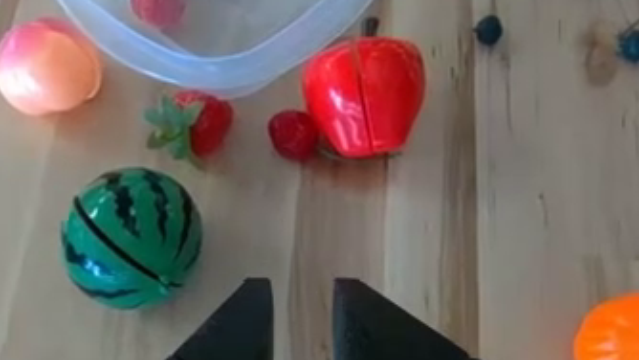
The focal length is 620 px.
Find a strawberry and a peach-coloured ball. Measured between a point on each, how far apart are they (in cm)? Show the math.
Strawberry: at (190, 119), depth ≈ 30.2 cm
Peach-coloured ball: at (46, 60), depth ≈ 30.8 cm
Gap in the image plane ≈ 7.8 cm
Depth gap = 30.8 − 30.2 = 0.6 cm
Straight-line distance = √(gap in the image plane² + depth gap²) = √(7.8² + 0.6²) = 7.8 cm
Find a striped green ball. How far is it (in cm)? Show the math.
Location: (131, 226)
Opposite edges: (62, 238), (201, 238)
Size in pixels = 201 − 62 = 139 px
Actual size ≈ 5.8 cm
Depth = focal length × actual size / size in pixels = 620 × 5.8 / 139 = 25.9 cm
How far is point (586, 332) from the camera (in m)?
0.260
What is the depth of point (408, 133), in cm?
29.2
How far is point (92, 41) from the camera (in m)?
0.324
